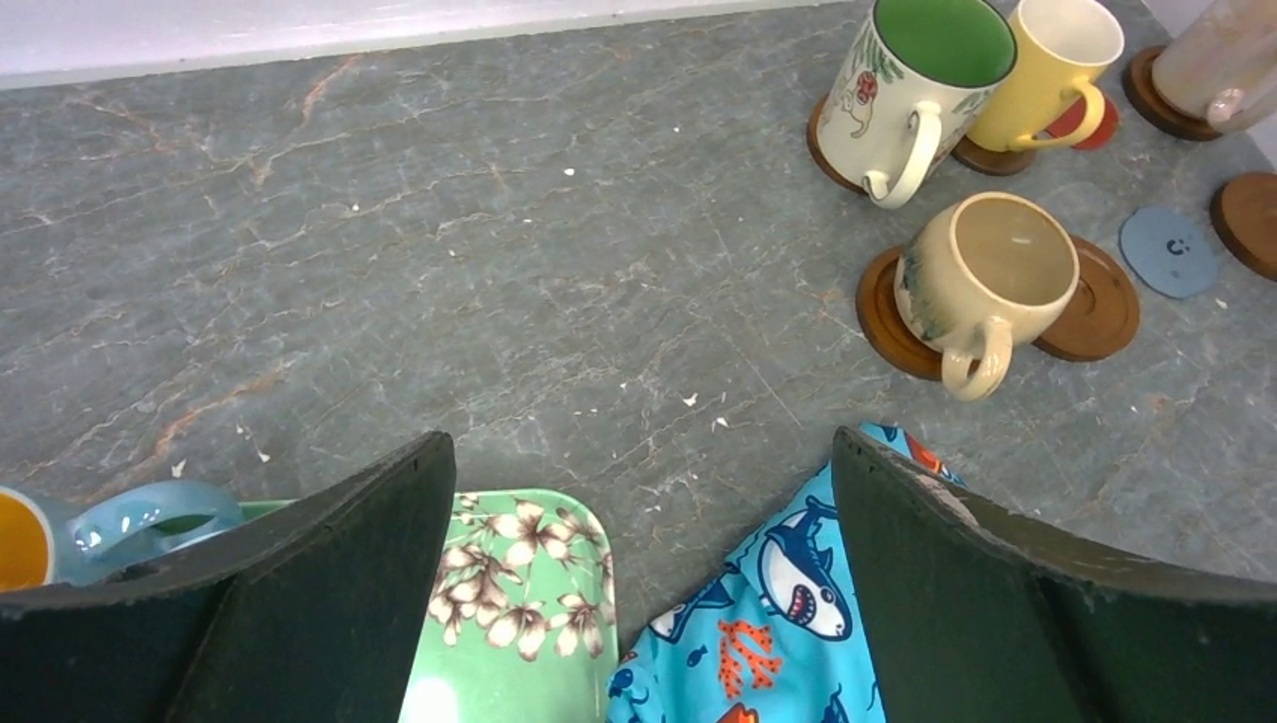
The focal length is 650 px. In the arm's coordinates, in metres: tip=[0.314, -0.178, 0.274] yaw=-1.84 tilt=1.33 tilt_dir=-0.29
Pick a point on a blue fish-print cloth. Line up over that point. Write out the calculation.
Blue fish-print cloth: at (752, 655)
Going straight down, the gripper lands at: (598, 582)
Gap right in the image: about 0.084 m
Gap up in the image: about -0.039 m
Image right, in the arm's axes = (cos(yaw), sin(yaw)) = (cos(-1.84), sin(-1.84)) = (-0.266, -0.964)
Image up, in the arm's axes = (-sin(yaw), cos(yaw)) = (0.964, -0.266)
Move = gap right * image right + gap up * image up = 0.084 * (-0.266, -0.964) + (-0.039) * (0.964, -0.266) = (-0.060, -0.071) m
Goal = tip + move = (0.314, -0.178) + (-0.060, -0.071) = (0.254, -0.249) m
Length of the move = sqrt((-0.060)^2 + (-0.071)^2) = 0.093 m
Already lined up (within 0.02 m)? 0.093 >= 0.02, so no
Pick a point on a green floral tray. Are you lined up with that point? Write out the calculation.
Green floral tray: at (517, 648)
Going straight down, the gripper lands at: (598, 582)
Gap right in the image: about -0.044 m
Gap up in the image: about -0.035 m
Image right, in the arm's axes = (cos(yaw), sin(yaw)) = (cos(-1.84), sin(-1.84)) = (-0.266, -0.964)
Image up, in the arm's axes = (-sin(yaw), cos(yaw)) = (0.964, -0.266)
Move = gap right * image right + gap up * image up = -0.044 * (-0.266, -0.964) + (-0.035) * (0.964, -0.266) = (-0.022, 0.052) m
Goal = tip + move = (0.314, -0.178) + (-0.022, 0.052) = (0.292, -0.126) m
Length of the move = sqrt((-0.022)^2 + 0.052^2) = 0.056 m
Lined up (within 0.02 m)? 0.056 >= 0.02, so no
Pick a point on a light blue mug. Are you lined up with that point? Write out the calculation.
Light blue mug: at (68, 543)
Going straight down, the gripper lands at: (598, 582)
Gap right in the image: about -0.218 m
Gap up in the image: about 0.000 m
Image right, in the arm's axes = (cos(yaw), sin(yaw)) = (cos(-1.84), sin(-1.84)) = (-0.266, -0.964)
Image up, in the arm's axes = (-sin(yaw), cos(yaw)) = (0.964, -0.266)
Move = gap right * image right + gap up * image up = -0.218 * (-0.266, -0.964) + 0.000 * (0.964, -0.266) = (0.058, 0.210) m
Goal = tip + move = (0.314, -0.178) + (0.058, 0.210) = (0.372, 0.032) m
Length of the move = sqrt(0.058^2 + 0.210^2) = 0.218 m
Lined up (within 0.02 m)? 0.218 >= 0.02, so no
